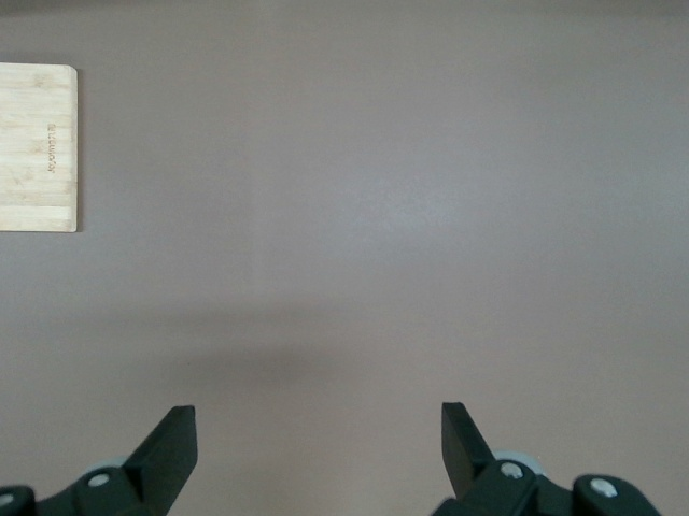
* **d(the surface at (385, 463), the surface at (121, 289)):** 47.9 centimeters
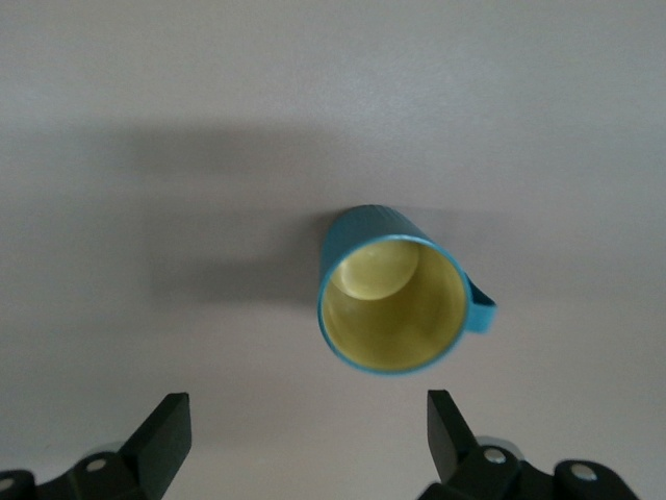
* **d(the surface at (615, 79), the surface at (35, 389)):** 50.0 centimeters
